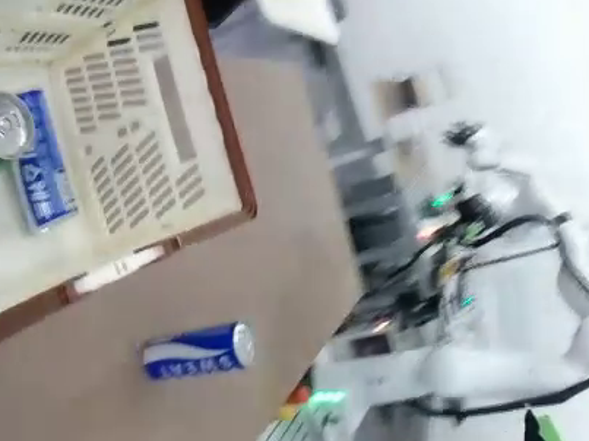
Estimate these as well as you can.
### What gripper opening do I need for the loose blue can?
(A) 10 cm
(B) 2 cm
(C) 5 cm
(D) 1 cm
C

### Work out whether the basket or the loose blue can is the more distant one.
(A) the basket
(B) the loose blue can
B

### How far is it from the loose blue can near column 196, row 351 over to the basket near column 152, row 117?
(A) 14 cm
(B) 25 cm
B

